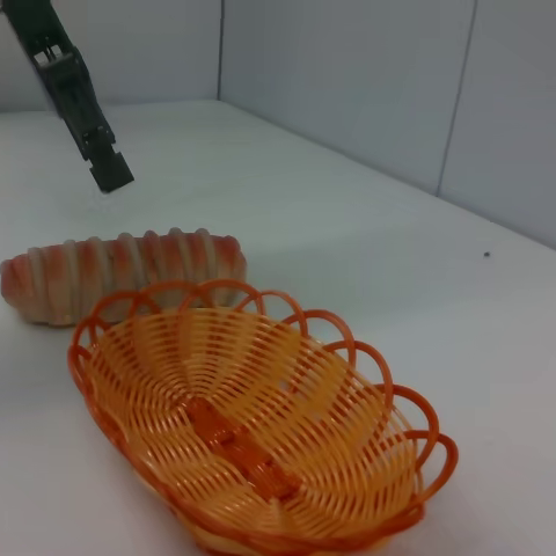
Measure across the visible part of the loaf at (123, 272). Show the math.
Physical size ~ 14.1 cm
Endpoints: (2, 296), (241, 250)
Apparent size = sqrt((241 - 2)**2 + (296 - 250)**2) = 243 px
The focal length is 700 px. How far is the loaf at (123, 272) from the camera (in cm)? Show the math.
Depth = focal length * physical size / apparent size = 700 * 14.1 / 243 = 40.6 cm
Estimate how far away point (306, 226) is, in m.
0.55
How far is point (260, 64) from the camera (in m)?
0.81
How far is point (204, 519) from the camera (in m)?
0.23
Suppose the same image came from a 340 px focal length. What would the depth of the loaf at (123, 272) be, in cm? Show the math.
Depth = focal length * physical size / apparent size = 340 * 14.1 / 243 = 19.7 cm
